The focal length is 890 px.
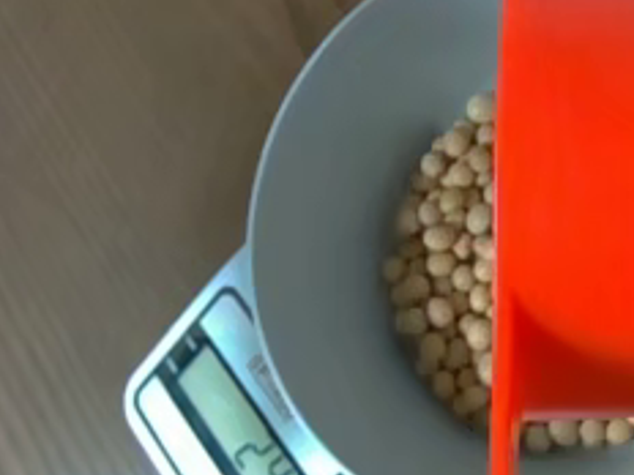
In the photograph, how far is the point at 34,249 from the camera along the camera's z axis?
345mm

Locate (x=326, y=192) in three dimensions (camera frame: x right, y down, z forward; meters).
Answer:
(0.003, -0.010, 0.206)

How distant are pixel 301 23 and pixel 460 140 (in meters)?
0.108

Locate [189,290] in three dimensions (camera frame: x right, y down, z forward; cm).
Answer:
(-4.0, 1.8, 30.8)

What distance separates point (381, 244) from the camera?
219mm

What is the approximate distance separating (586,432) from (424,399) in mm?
38

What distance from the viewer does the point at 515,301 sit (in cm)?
9.1

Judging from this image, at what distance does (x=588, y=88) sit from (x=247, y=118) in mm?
220

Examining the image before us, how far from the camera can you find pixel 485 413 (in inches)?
7.84

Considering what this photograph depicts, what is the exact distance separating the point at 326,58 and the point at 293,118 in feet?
0.048

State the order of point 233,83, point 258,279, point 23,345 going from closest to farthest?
point 258,279 < point 233,83 < point 23,345

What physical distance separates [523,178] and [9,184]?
11.62 inches

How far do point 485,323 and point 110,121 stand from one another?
0.183 m

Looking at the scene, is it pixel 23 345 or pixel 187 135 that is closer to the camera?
pixel 187 135

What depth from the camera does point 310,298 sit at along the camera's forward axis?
20.1 centimetres

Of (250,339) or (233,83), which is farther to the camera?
(233,83)

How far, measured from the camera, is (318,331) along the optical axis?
19.9cm

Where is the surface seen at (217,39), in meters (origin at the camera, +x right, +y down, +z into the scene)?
(-0.032, -0.067, 0.317)

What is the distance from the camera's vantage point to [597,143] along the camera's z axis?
0.091 m

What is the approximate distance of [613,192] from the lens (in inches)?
3.55

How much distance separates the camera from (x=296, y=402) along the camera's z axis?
0.604ft

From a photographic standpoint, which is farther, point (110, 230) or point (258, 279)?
point (110, 230)

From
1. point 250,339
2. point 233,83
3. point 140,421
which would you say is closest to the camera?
point 250,339
